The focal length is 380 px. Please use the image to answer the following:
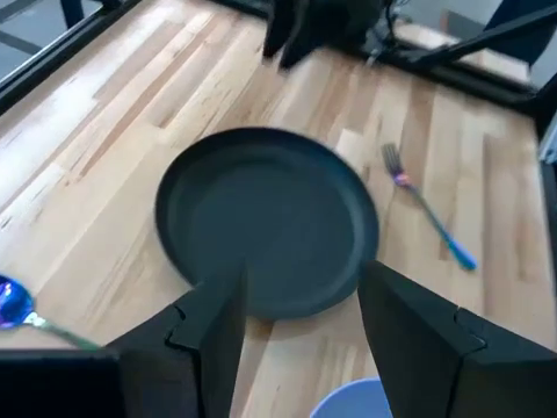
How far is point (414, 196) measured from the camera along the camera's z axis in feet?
1.683

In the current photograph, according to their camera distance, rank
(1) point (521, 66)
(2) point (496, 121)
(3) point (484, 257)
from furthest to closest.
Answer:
(1) point (521, 66), (2) point (496, 121), (3) point (484, 257)

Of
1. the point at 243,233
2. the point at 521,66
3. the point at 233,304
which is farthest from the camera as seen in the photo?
the point at 521,66

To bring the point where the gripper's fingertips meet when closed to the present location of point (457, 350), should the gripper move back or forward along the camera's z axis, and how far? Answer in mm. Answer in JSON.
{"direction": "back", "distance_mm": 51}

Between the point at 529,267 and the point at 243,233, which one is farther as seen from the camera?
the point at 529,267

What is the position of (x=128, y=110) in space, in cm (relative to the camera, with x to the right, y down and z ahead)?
(-20.2, -13.2, 50.2)

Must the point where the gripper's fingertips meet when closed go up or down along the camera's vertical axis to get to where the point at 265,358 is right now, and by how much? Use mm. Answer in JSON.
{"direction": "down", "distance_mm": 124}

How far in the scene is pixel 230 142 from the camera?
477 millimetres

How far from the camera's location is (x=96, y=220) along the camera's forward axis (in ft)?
1.336

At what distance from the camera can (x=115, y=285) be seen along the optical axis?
0.373 m

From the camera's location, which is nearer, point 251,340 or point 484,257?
point 251,340

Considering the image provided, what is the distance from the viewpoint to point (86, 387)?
0.035 metres

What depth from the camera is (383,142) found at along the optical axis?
0.565 meters

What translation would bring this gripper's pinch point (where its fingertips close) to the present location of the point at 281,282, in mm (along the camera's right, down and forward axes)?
(-6, 58, 289)

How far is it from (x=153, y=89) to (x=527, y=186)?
1.876 feet

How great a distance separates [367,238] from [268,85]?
29.5cm

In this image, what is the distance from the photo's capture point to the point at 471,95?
0.678 m

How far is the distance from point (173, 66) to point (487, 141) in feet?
1.690

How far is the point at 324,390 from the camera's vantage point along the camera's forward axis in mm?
354

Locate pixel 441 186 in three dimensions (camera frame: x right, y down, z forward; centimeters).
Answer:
(23.1, -3.2, 53.5)

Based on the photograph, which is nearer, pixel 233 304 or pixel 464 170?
pixel 233 304

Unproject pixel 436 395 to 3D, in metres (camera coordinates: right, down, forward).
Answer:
(0.027, 0.032, 0.065)

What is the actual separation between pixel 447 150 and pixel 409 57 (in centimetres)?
20.3

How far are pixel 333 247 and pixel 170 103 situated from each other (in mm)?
301

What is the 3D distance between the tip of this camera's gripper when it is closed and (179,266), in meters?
0.292

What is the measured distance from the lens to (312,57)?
0.655 m

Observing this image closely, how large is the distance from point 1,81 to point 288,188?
0.387m
